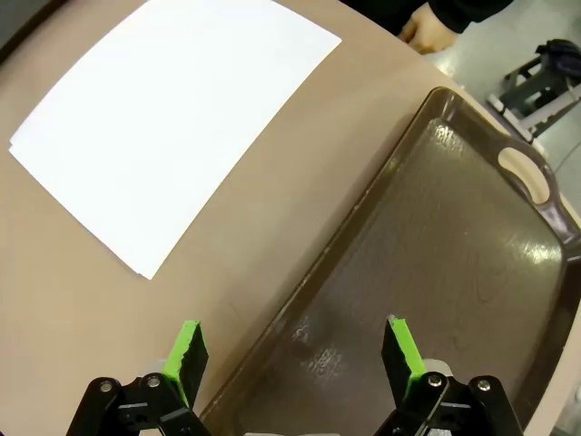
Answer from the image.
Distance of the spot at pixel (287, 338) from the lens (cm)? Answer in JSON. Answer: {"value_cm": 23.3}
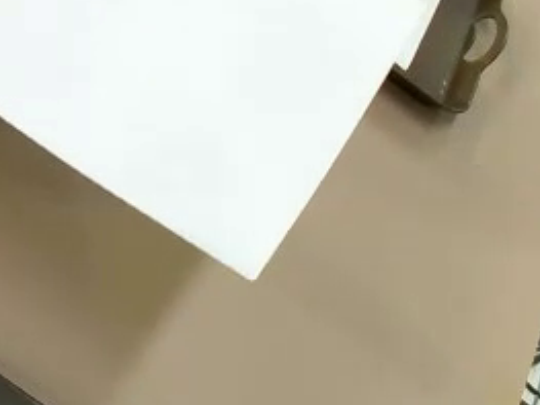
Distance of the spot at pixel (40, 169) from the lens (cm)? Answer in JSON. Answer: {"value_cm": 51.1}
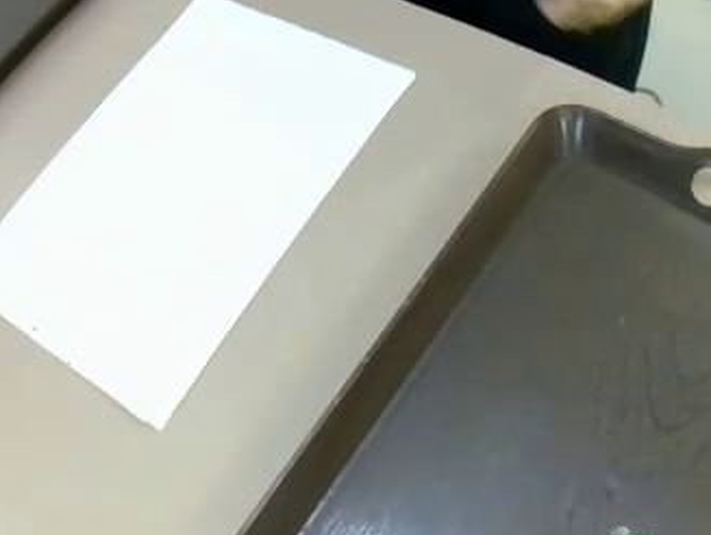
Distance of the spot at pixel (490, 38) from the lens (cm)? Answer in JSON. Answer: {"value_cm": 54.5}
